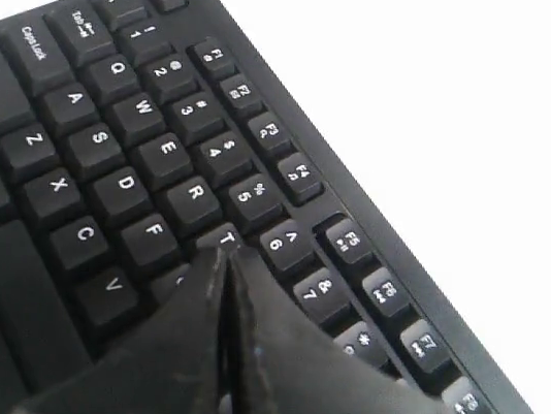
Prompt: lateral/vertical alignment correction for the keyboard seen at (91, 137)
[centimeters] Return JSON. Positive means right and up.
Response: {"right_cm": -4.5, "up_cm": 2.3}

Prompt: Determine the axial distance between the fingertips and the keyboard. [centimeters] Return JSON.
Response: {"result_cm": 6.6}

